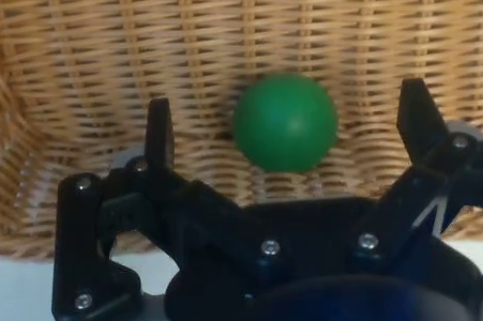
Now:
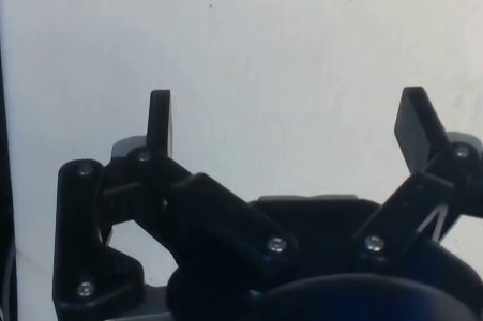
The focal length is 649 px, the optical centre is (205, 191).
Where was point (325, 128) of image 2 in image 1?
out of view
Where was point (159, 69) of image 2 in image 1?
out of view
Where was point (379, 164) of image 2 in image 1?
out of view
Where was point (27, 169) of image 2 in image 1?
out of view
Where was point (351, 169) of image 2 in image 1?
out of view
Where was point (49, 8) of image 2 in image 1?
out of view
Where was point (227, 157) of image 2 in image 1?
out of view
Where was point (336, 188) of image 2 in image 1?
out of view
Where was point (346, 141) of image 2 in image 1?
out of view
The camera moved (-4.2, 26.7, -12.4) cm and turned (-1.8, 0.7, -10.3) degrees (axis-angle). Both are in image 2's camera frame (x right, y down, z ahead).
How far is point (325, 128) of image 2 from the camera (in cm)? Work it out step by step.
Match in image 1: out of view, so can't triangulate
Depth by eye ≈ 60.1 cm
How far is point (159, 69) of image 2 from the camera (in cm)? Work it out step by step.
Match in image 1: out of view, so can't triangulate
Depth by eye ≈ 58.8 cm
